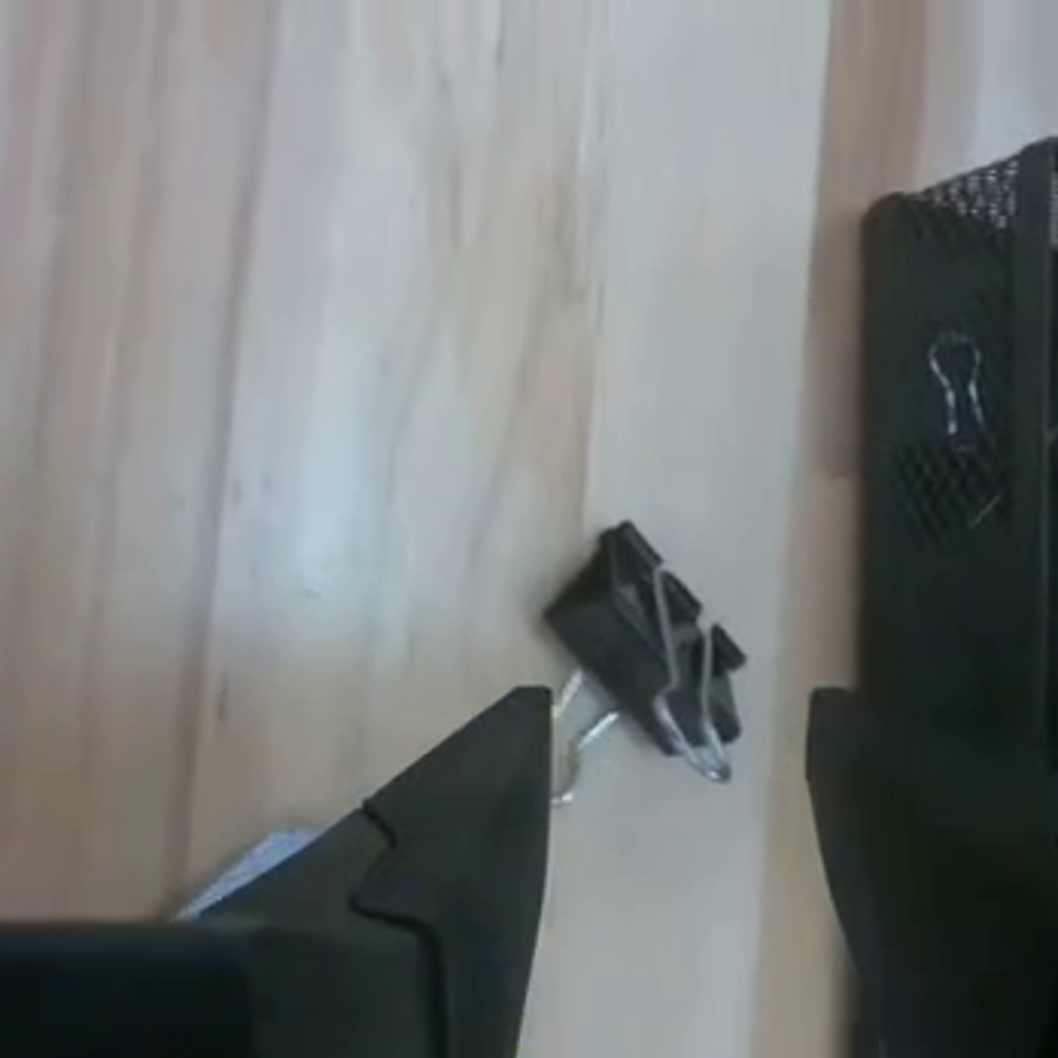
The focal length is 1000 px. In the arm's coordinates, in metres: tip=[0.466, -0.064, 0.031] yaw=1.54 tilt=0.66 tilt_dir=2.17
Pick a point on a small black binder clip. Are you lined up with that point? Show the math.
Small black binder clip: pixel (649, 646)
Going straight down, the gripper lands at: (501, 678)
Gap right in the image ≈ 0.017 m
Gap up in the image ≈ 0.005 m
Image right, in the arm's axes = (cos(yaw), sin(yaw)) = (cos(1.54), sin(1.54)) = (0.031, 1.000)
Image up, in the arm's axes = (-sin(yaw), cos(yaw)) = (-1.000, 0.031)
Move = gap right · image right + gap up · image up = 0.017 · (0.031, 1.000) + 0.005 · (-1.000, 0.031) = (-0.004, 0.017) m
New position = tip + move = (0.466, -0.064) + (-0.004, 0.017) = (0.462, -0.047) m
Length of the move = √((-0.004)² + 0.017²) = 0.017 m
Lined up (within 0.02 m)? 0.017 < 0.02, so yes
